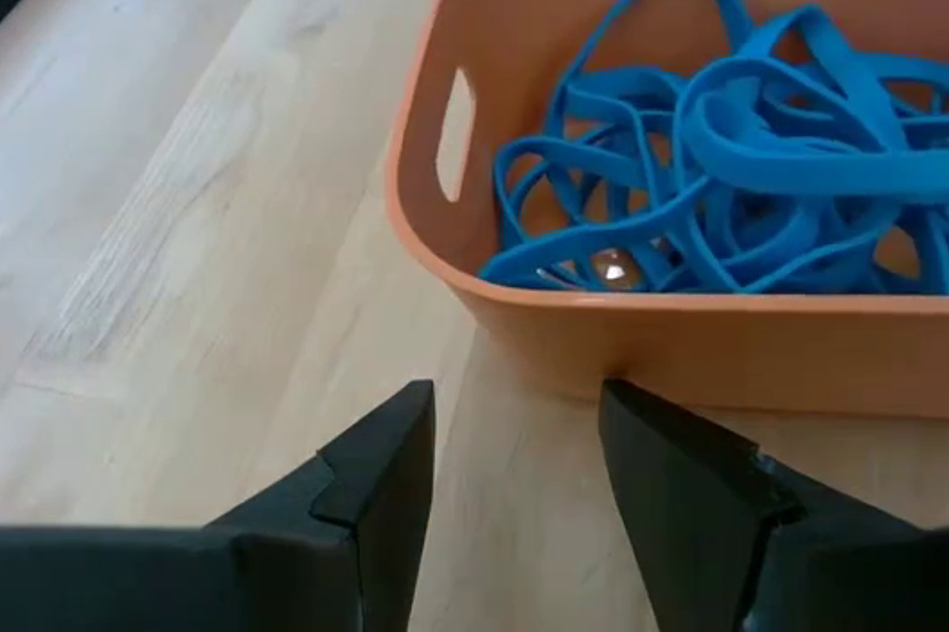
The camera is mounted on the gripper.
Fingertips to the orange basket located at 861,354: how far? Give it in cm. Round it. Number only. 6
